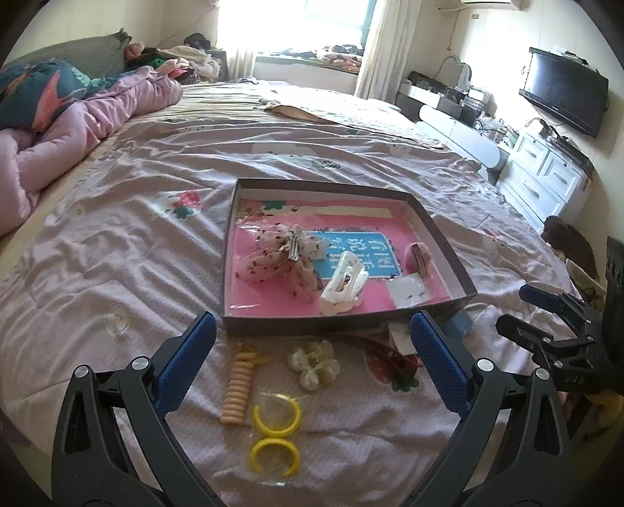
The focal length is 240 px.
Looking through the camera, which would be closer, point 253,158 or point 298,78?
point 253,158

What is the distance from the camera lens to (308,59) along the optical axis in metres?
2.13

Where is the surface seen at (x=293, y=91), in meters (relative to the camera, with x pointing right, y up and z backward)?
(-0.110, 0.962, -1.236)

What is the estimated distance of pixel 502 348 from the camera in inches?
8.98

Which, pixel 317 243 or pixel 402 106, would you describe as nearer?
pixel 317 243

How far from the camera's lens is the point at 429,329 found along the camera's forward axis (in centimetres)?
9.3

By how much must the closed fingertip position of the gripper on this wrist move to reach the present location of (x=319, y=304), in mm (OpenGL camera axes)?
(8, -24, -122)

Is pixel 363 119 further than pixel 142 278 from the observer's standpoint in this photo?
Yes

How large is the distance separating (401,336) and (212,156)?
455 mm

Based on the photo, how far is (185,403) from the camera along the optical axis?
14.6 centimetres

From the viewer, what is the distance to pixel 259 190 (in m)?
0.35

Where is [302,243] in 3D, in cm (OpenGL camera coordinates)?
(-1.0, 0.6, -27.1)

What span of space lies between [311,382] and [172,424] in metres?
0.13

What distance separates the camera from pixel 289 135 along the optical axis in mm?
582

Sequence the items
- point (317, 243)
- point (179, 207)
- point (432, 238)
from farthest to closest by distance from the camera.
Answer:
1. point (432, 238)
2. point (179, 207)
3. point (317, 243)

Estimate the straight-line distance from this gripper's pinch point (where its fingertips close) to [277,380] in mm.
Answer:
99

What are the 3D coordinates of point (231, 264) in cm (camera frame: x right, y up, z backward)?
(-9.0, -1.7, -25.9)

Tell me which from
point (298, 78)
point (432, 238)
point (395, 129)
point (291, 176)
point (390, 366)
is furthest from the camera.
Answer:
point (298, 78)

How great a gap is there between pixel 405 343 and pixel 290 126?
62.7cm

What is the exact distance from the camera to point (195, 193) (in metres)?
0.34

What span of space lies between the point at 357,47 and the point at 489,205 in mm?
2821

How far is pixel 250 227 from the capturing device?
0.32m

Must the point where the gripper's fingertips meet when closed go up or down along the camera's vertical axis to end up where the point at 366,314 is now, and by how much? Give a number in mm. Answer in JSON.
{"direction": "down", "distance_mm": 25}

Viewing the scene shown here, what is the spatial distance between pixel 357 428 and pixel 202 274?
0.728 feet

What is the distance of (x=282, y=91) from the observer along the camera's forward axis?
3.842 feet

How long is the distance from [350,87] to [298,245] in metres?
2.87

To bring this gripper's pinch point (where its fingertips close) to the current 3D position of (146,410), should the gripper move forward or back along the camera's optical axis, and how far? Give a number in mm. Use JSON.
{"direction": "back", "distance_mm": 87}
